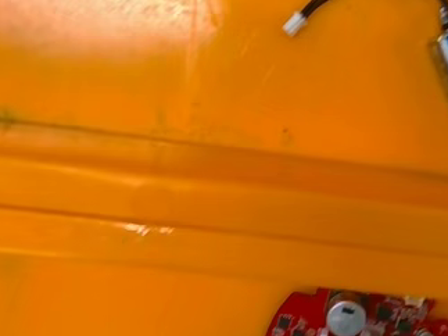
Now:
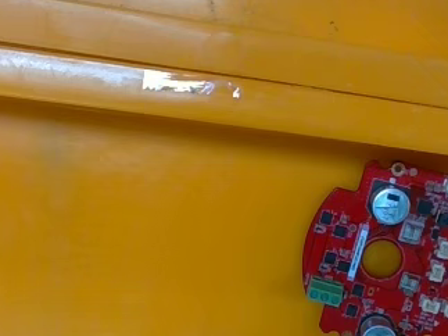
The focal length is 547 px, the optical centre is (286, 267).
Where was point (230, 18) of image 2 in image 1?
[180, 129]
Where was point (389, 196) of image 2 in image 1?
[343, 309]
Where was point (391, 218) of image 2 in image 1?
[346, 331]
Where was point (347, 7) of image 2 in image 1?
[300, 116]
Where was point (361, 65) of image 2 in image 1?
[295, 212]
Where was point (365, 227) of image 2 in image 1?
[324, 331]
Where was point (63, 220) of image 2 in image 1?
[17, 325]
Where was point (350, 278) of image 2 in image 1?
out of view
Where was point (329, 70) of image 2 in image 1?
[262, 217]
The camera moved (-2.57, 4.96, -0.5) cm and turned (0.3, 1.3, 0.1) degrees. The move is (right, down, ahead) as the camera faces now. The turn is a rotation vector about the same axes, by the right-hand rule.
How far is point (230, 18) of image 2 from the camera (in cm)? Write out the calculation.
In image 1: (180, 129)
Lens distortion: small
Without the rotation = (180, 129) rotated by (-0.3, -1.3, -0.1) degrees = (167, 132)
Parallax in y = 132 - 18 = 114 px
Pixels from centre = 132 - 267 = -135 px
Depth = (focal length * move down - pixels from centre * move ahead) / parallax = (547 * 4.96 - (-135) * (-0.5)) / 114 = (2713.12 - 67.5) / 114 = 2645.62 / 114 = 23.2 cm
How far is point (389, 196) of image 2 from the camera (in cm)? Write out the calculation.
In image 1: (343, 309)
Lens distortion: small
Without the rotation = (343, 309) rotated by (-0.3, -1.3, -0.1) degrees = (331, 312)
Parallax in y = 312 - 196 = 116 px
Pixels from centre = 312 - 267 = 45 px
Depth = (focal length * move down - pixels from centre * move ahead) / parallax = (547 * 4.96 - 45 * (-0.5)) / 116 = (2713.12 - (-22.5)) / 116 = 2735.62 / 116 = 23.6 cm
